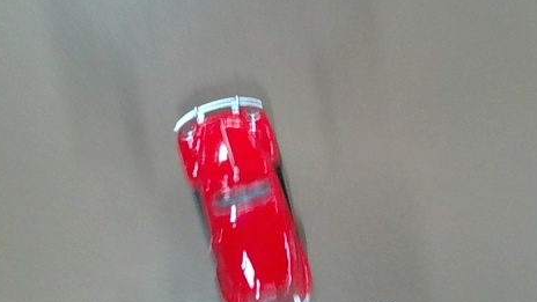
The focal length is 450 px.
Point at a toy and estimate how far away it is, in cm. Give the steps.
Position in the image: (228, 149)
Endpoints: (209, 228), (289, 206)
Size in the image = √((289 − 209)² + (228 − 206)²) = 83 px
Real size ≈ 4.0 cm
Depth = focal length × real size ÷ size in the image = 450 × 4.0 ÷ 83 = 21.7 cm
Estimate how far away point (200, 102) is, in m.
0.23
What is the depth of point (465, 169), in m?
0.25
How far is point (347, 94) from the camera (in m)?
0.24
